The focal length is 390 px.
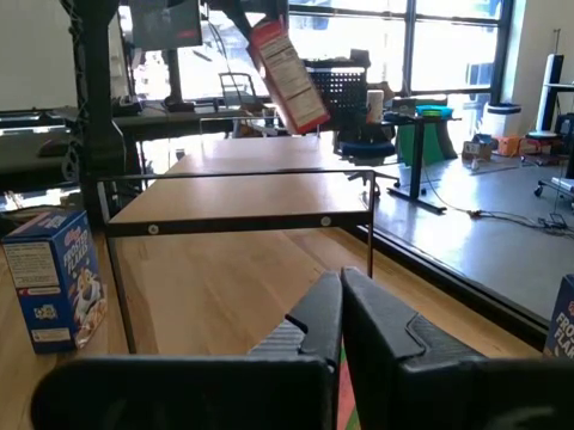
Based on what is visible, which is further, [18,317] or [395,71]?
[395,71]

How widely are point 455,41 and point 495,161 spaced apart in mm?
1443

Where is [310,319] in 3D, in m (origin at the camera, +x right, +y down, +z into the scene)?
(0.004, 0.019, 0.072)

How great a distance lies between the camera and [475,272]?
7.202 feet

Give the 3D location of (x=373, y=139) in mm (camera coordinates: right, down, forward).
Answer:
(602, -524, 2663)

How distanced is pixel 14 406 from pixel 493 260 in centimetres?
248.1

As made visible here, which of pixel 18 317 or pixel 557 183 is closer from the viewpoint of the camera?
pixel 18 317

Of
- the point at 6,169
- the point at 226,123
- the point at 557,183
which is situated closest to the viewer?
the point at 6,169

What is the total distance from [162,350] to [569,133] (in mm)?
5009

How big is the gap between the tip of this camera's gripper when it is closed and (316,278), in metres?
0.395

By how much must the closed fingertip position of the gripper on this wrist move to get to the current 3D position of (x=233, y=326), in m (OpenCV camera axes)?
(-0.071, 0.098, 0.299)

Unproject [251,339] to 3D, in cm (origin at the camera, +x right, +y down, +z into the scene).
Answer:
(-3.4, 12.3, 38.5)

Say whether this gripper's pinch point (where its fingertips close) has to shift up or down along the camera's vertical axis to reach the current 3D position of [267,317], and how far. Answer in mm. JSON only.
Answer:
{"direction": "down", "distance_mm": 91}

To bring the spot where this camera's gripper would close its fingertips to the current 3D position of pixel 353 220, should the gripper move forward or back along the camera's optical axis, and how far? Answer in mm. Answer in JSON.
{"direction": "forward", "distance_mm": 184}

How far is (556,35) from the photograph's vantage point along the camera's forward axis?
4.190 metres

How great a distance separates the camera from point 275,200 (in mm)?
325

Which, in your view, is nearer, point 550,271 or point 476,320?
point 476,320

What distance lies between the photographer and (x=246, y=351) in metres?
0.369

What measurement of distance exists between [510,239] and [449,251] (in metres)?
0.501

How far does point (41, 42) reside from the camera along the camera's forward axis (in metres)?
2.918

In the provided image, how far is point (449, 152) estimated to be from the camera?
3.741m

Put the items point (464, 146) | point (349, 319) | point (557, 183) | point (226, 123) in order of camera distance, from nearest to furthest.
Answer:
point (349, 319)
point (226, 123)
point (557, 183)
point (464, 146)

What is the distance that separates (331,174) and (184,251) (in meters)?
0.289

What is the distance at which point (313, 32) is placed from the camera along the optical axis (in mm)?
3822

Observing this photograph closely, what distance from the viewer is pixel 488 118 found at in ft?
15.045

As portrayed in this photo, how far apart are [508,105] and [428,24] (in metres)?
1.361

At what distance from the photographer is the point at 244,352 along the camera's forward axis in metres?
0.367
